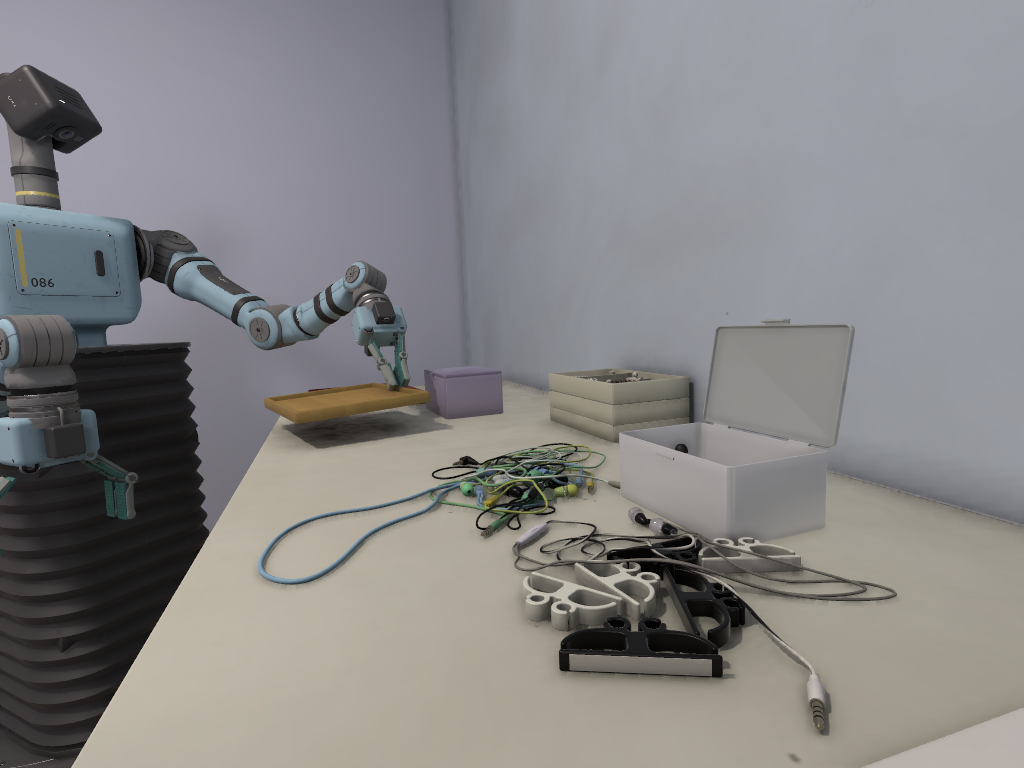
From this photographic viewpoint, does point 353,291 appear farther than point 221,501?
No

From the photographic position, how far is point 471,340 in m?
1.909

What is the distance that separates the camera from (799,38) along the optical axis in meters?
0.544

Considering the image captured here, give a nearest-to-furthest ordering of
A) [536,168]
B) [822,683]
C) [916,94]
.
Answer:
[822,683] → [916,94] → [536,168]

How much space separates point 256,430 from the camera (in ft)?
5.934

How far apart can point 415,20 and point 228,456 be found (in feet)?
5.088

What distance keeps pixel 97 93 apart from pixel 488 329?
1.303 metres

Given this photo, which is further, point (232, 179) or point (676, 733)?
point (232, 179)

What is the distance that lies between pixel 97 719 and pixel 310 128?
5.293 ft

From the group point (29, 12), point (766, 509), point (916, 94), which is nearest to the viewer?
point (766, 509)

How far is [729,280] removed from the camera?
0.664m

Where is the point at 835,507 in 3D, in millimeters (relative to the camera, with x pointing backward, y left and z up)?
(-445, -258, -98)

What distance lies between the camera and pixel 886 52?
0.463 metres

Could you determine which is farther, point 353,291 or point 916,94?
point 353,291

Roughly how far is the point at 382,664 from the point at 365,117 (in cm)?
190.2

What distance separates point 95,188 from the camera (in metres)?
1.618

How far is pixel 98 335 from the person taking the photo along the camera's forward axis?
105.8 cm

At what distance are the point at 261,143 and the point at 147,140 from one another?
0.310m

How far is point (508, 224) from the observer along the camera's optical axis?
1436 mm

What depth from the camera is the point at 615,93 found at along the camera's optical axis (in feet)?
2.890

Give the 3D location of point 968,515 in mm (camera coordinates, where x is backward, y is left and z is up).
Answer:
(-416, -340, -98)

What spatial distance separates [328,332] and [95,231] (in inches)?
33.56

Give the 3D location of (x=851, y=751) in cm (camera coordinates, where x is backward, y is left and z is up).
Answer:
(-20.0, -12.1, -13.1)
